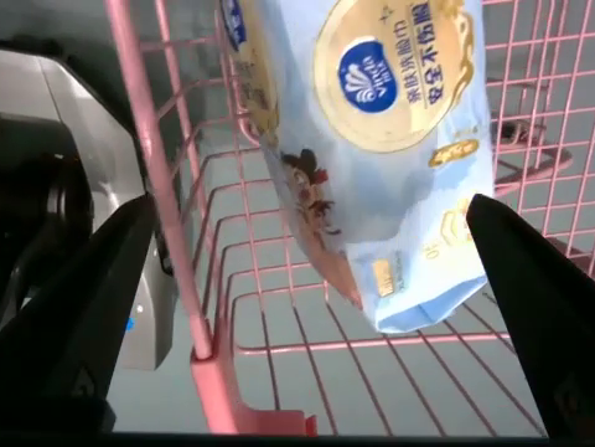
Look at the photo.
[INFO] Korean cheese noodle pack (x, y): not in view
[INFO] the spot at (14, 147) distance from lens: 60 cm
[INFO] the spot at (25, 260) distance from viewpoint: 65 cm
